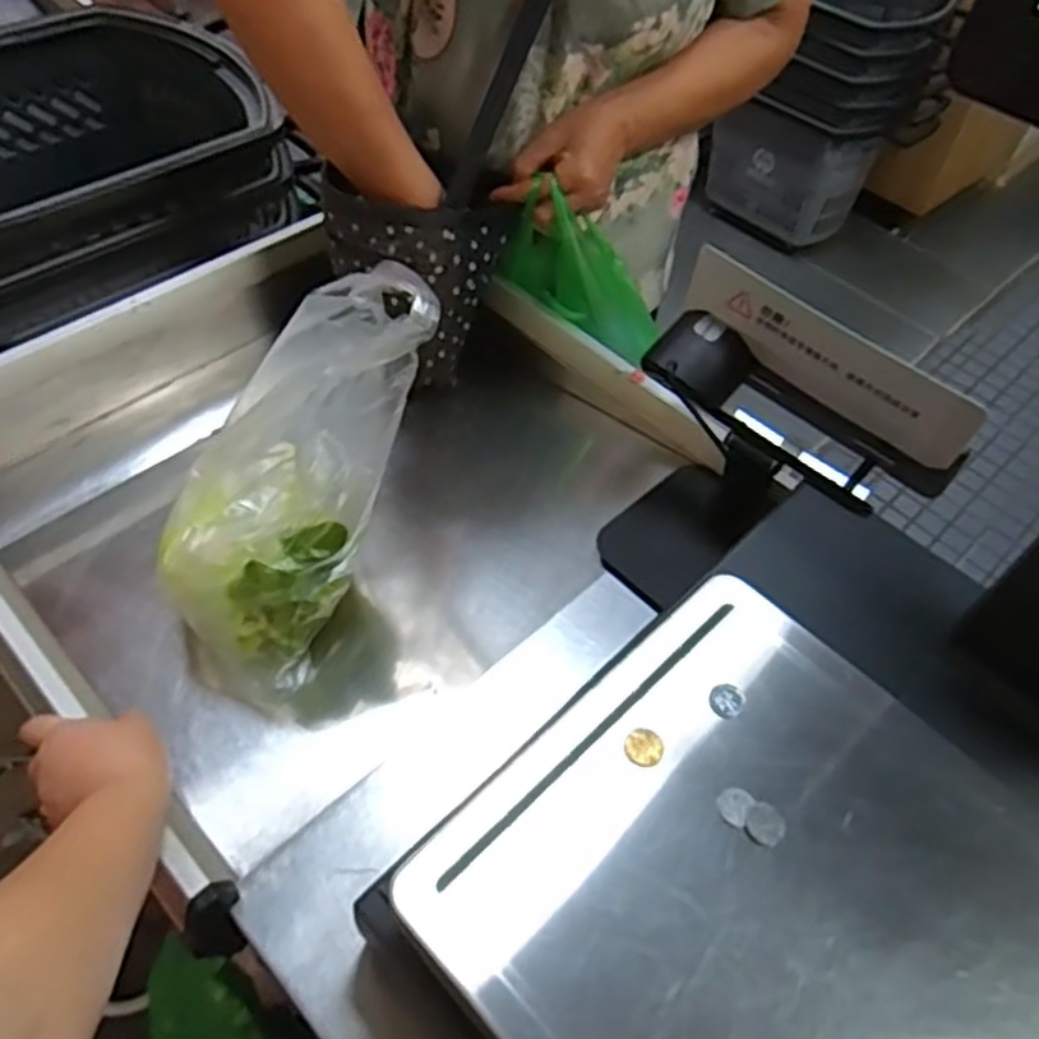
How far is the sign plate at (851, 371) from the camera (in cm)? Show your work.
Edges: (690, 280), (969, 446)
Physical size ≈ 23.8 cm
Size in the image = √((969 - 690)² + (446 - 280)²) = 325 px
Focal length ≈ 840 px
Distance from the camera = focal length · physical size / size in the image = 840 · 23.8 / 325 = 61.5 cm
